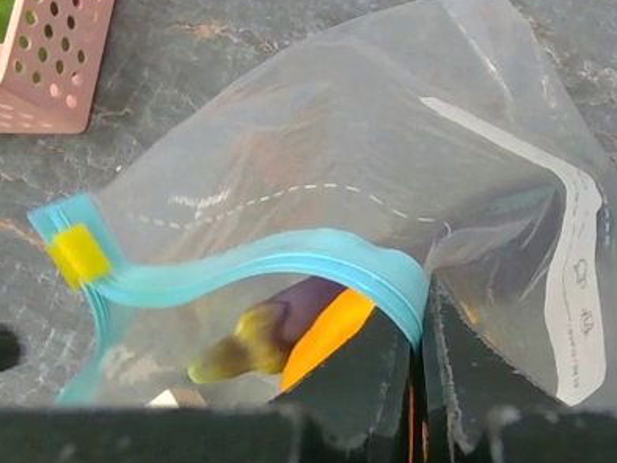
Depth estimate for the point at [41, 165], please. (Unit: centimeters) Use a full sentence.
The range from the camera to the point at [41, 165] is 46.8 centimeters.
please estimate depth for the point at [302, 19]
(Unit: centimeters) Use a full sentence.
In this image, the depth of the point at [302, 19] is roughly 43.0 centimeters.
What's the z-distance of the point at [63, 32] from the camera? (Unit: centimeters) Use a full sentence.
The estimated depth of the point at [63, 32] from the camera is 43.1 centimeters.
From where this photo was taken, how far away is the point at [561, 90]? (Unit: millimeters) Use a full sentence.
The camera is separated from the point at [561, 90] by 362 millimeters.
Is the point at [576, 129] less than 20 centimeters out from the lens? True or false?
False.
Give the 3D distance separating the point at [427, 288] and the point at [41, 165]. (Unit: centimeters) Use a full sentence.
A string stretched from the point at [427, 288] to the point at [41, 165] would measure 39.0 centimeters.
